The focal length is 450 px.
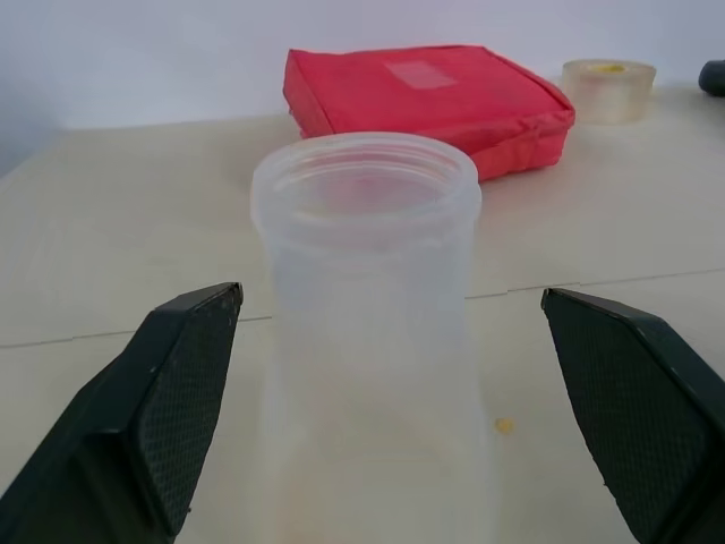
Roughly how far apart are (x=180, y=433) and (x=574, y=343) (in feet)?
0.239

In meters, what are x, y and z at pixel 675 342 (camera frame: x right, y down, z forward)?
(0.048, 0.011, 0.067)

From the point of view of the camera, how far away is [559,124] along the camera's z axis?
38.1cm

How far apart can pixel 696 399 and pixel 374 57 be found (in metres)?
0.522

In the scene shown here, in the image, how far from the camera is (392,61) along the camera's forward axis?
19.53 inches

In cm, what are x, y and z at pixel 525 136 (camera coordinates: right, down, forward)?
(13.6, -11.4, 37.0)

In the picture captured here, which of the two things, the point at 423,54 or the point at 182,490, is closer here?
the point at 182,490

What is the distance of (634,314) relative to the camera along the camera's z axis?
0.074 meters

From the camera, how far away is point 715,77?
55.3 centimetres

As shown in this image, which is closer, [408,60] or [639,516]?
[639,516]

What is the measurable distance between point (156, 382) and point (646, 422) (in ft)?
0.233

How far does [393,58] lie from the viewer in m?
0.506

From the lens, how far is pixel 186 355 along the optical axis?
0.069 m

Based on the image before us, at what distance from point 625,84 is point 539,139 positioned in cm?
21.8

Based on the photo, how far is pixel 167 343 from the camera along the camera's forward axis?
0.066m

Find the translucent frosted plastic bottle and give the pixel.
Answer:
[369, 341]

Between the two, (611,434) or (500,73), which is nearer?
(611,434)

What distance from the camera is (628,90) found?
50.1 centimetres
